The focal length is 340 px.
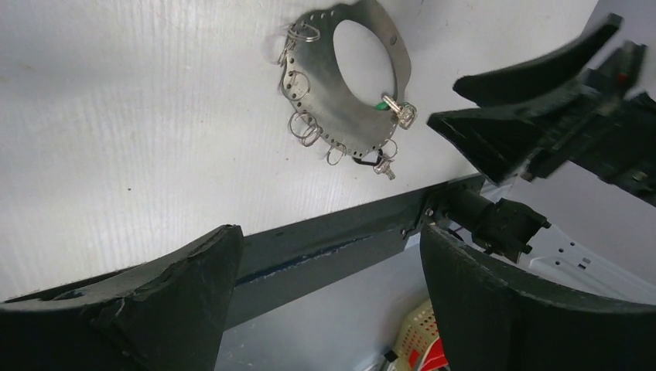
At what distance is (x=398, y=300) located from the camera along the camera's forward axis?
0.684 m

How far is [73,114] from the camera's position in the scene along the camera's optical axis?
18.6cm

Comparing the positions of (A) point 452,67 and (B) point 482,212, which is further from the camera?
(B) point 482,212

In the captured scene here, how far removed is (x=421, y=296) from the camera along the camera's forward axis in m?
0.776

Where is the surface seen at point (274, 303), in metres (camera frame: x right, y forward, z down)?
(-0.070, 0.400, 0.137)

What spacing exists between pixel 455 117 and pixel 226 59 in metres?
0.179

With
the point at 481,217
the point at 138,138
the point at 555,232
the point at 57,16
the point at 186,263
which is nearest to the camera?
the point at 186,263

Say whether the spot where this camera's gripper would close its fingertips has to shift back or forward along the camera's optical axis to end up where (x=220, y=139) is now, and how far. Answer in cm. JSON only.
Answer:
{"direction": "forward", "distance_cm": 10.3}

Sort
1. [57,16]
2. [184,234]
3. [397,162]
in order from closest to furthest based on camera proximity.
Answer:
[57,16]
[184,234]
[397,162]

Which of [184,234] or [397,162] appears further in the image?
[397,162]

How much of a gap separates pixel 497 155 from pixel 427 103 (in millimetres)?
165

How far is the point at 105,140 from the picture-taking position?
20.2 centimetres

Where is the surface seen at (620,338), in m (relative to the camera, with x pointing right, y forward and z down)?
(0.042, 0.048, 0.022)

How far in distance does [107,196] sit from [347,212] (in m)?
0.255

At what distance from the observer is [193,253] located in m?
0.103

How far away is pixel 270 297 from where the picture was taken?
38.8 centimetres

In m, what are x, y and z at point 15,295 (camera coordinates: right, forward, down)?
(-0.201, 0.211, 0.068)

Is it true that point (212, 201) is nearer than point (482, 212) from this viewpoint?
Yes

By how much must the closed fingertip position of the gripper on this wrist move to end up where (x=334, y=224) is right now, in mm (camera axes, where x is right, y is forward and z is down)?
(4, 254, 25)

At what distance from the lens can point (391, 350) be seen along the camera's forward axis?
2.728ft

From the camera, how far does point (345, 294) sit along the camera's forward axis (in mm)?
511

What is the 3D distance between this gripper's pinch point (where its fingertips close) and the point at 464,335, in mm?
70

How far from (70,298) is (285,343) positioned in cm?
44.0

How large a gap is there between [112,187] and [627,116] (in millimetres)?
341

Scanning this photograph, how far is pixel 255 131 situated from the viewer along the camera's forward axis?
26.9 cm

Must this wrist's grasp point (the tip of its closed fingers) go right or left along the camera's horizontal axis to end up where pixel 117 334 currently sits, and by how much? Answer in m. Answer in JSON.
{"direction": "left", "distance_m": 0.040}

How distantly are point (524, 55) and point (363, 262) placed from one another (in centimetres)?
40.7
